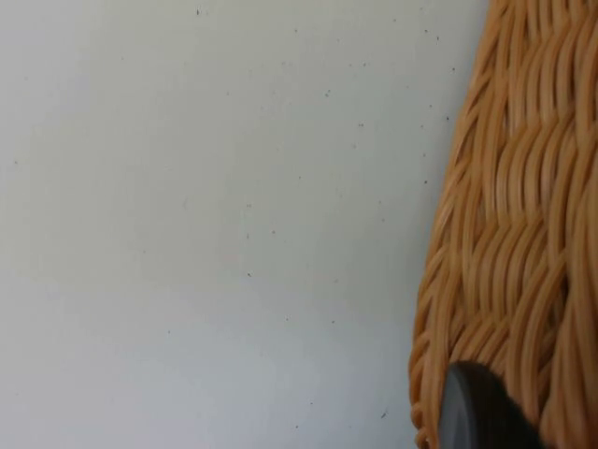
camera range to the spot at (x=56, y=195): 18 centimeters
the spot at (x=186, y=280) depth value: 20 centimeters
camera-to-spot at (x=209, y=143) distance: 20 centimeters
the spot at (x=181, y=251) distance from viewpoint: 20 centimeters
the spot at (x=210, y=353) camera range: 21 centimeters
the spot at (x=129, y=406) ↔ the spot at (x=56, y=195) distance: 8 centimeters
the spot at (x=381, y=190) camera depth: 22 centimeters
